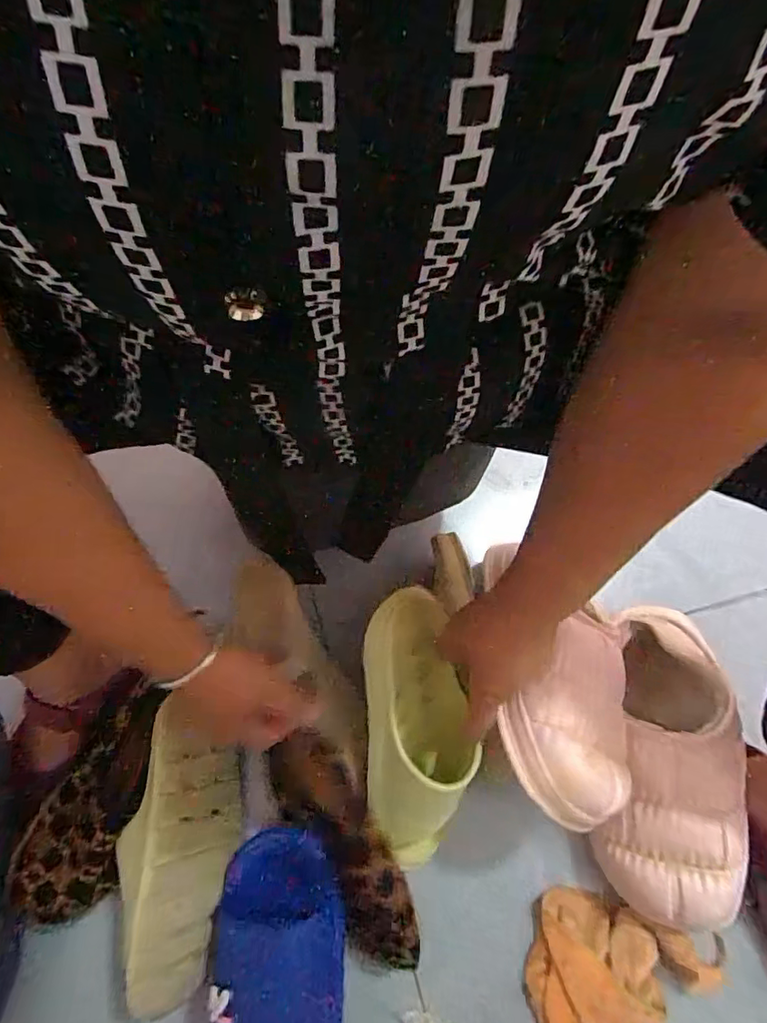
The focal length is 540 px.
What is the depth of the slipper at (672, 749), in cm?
49.1
